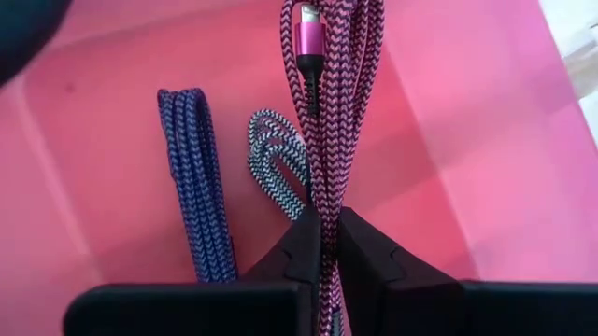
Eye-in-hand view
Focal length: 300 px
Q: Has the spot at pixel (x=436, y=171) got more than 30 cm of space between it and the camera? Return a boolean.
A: False
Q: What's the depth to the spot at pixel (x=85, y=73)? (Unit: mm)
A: Around 129 mm.
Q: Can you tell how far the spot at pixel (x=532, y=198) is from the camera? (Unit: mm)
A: Around 179 mm.
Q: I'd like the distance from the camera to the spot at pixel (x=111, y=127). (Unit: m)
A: Around 0.13 m.
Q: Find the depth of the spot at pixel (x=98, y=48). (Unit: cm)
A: Around 13 cm.
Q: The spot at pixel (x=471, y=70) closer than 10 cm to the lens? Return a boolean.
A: False
